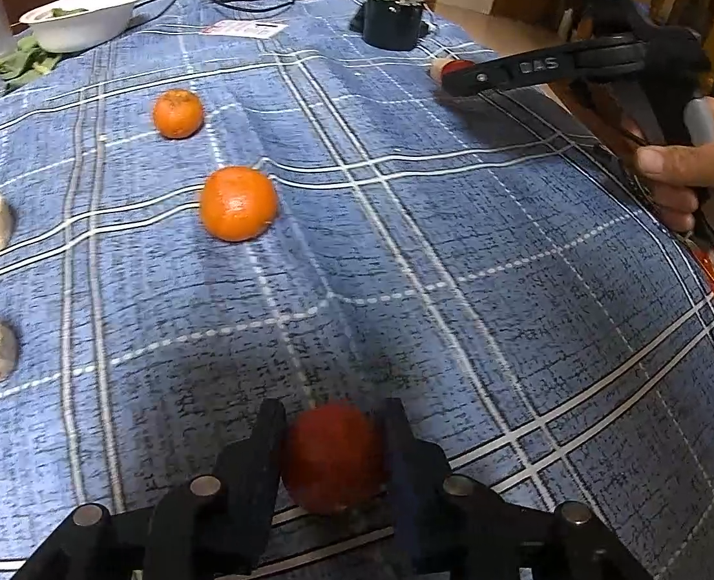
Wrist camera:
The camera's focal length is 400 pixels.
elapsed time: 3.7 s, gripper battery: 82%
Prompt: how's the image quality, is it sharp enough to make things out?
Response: it's a bit soft and grainy, but it's bright enough to make out the main objects.

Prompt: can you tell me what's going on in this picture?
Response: a black gripper has a round red item between its fingers over a table with a blue checked cloth, while a hand on the right holds another black tool near a reddish object.

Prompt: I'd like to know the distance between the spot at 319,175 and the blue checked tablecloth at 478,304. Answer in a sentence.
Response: The actual distance between the spot at 319,175 and the blue checked tablecloth at 478,304 is close to 104 mm.

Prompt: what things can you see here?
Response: a blue checked tablecloth, some round orange and red items, a white bowl, a black pot-like container, black gripper parts and a hand holding a black tool.

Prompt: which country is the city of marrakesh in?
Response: marrakesh is in morocco.

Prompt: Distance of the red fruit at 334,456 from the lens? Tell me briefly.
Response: The depth of the red fruit at 334,456 is 95 mm.

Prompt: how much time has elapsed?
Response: 3.7 s

